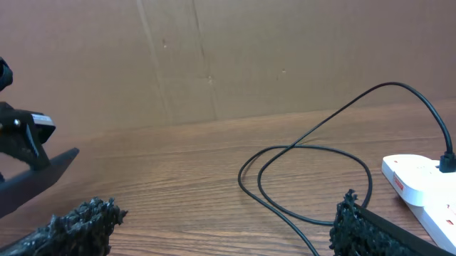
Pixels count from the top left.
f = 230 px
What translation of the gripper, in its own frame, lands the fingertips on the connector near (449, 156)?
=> Right: 24.0 centimetres, down: 6.1 centimetres, forward: 14.2 centimetres.
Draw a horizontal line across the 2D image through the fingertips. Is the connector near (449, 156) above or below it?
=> Above.
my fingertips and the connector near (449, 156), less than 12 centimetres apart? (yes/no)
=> No.
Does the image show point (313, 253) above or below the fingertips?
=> Below.
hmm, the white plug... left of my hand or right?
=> Right.
